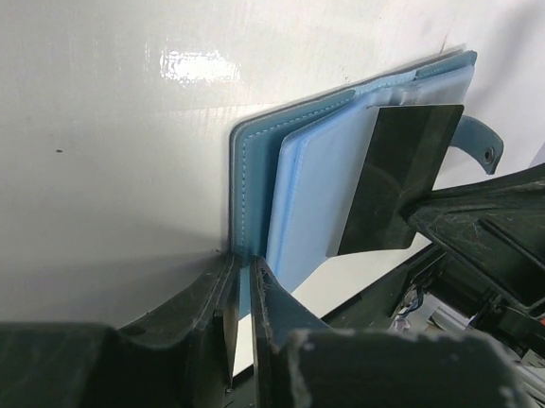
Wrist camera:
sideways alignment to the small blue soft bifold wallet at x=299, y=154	Right: 2 centimetres
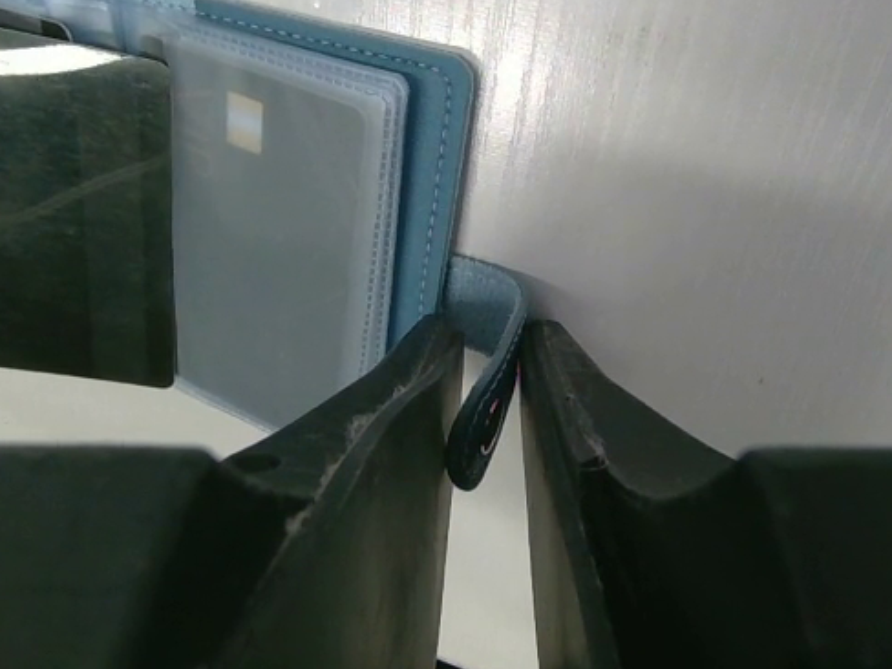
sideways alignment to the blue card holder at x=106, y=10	Left: 8 centimetres
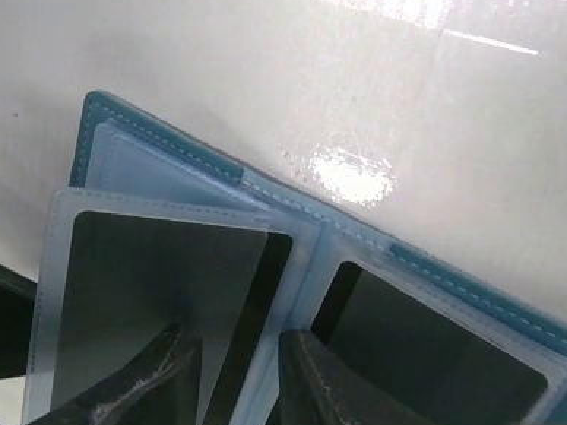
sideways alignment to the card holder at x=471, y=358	Right: 5 centimetres
